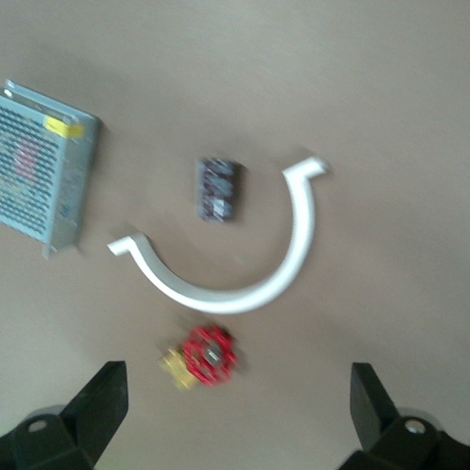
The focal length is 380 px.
Which of the red valve or the dark chip at (218, 189) has the larger y coordinate if y increases upward in the image?
the dark chip

A scan reads the image's pixels row by row starting from the bottom. Which does it reach first, the dark chip at (218, 189) or the red valve?
the red valve

